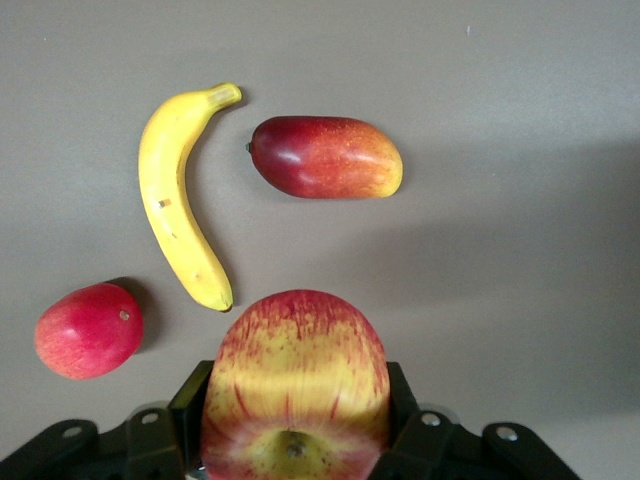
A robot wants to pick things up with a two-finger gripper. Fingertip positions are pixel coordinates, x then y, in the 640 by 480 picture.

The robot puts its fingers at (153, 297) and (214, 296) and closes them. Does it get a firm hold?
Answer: No

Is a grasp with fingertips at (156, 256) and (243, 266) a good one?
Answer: No

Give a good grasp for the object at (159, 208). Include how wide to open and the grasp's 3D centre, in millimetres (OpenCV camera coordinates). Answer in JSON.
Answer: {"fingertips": [[135, 211], [225, 220]], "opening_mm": 79, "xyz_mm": [-124, -25, 337]}

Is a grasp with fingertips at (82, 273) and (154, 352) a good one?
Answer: No

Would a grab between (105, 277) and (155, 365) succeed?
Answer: No

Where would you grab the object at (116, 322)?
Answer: [[58, 288], [129, 370]]

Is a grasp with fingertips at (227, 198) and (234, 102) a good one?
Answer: No

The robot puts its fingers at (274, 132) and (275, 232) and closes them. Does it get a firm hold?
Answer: No

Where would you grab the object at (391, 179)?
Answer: [[324, 210], [325, 105]]

